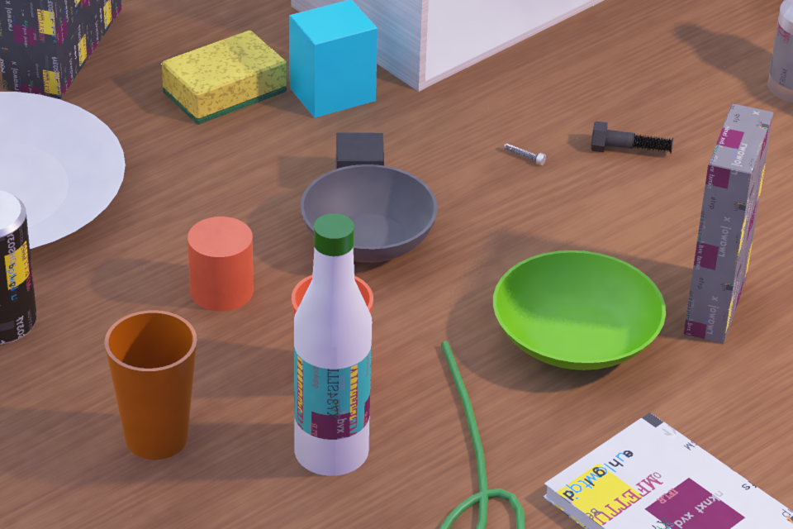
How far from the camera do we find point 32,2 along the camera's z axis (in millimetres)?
2096

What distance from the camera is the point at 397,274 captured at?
77.57 inches

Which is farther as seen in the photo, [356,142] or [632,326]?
[356,142]

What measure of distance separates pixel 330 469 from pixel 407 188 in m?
0.349

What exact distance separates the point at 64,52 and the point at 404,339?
1.602 ft

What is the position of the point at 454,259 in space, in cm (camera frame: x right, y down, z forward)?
(5.2, -0.5, 198.9)

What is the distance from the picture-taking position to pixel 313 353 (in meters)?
1.696

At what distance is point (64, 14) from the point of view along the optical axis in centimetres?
212.7

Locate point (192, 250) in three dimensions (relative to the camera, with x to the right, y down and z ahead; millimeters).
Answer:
(-175, -12, 1898)

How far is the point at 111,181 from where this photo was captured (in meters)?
2.028

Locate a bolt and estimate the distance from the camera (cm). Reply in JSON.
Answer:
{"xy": [526, 154], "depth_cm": 210.1}

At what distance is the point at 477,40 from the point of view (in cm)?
224.4

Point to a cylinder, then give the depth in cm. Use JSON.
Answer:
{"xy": [220, 263], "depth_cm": 189.1}

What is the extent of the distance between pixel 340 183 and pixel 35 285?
0.292 metres

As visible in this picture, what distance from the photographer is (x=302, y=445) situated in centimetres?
176.7

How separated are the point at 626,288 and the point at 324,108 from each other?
0.384 metres

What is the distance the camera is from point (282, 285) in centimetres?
195.4

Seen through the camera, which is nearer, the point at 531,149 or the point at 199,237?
the point at 199,237
